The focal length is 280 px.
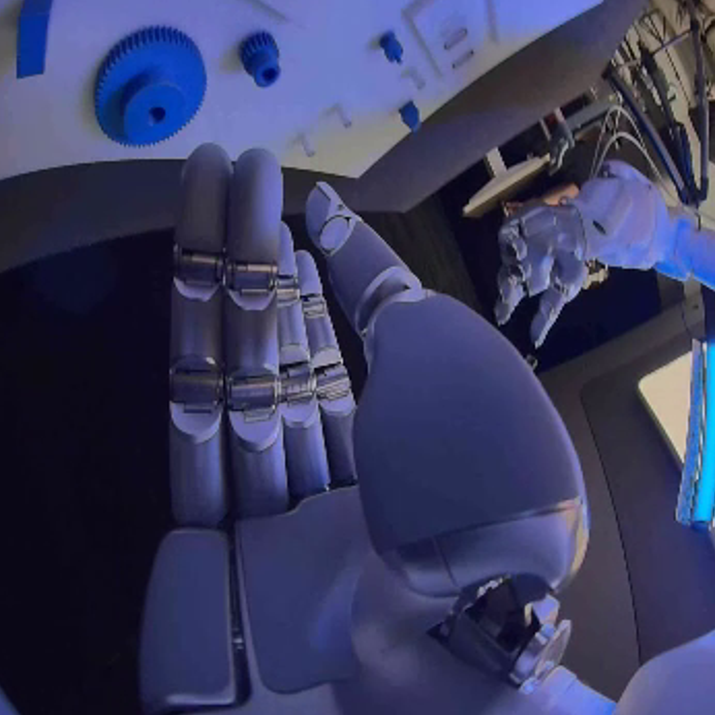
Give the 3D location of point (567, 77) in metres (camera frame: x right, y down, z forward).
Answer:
(0.378, -0.400, 0.307)

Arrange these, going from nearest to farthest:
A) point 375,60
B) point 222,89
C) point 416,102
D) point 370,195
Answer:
point 222,89 < point 375,60 < point 416,102 < point 370,195

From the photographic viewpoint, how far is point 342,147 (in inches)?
10.80

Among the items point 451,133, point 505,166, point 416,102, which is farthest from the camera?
point 505,166

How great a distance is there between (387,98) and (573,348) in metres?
3.426

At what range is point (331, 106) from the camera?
7.83 inches

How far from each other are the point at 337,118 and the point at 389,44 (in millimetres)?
83

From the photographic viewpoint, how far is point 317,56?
0.141 meters

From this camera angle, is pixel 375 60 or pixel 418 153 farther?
pixel 418 153

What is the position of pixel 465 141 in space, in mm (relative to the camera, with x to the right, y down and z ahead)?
(209, -335, 449)

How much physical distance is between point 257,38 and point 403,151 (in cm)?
31.8

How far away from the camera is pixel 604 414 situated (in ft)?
5.756

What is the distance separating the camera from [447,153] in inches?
18.51

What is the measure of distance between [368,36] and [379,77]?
5.1 centimetres

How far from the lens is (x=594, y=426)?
5.762ft

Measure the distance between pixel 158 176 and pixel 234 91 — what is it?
0.083m

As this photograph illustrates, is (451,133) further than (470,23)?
Yes

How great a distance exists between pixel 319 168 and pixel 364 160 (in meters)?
0.076

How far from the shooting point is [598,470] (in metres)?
1.462

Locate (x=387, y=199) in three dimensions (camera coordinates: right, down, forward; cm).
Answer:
(6.5, -28.0, 57.5)

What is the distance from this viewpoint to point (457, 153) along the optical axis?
0.504 metres

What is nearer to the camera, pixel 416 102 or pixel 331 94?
pixel 331 94

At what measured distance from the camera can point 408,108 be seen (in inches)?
9.59
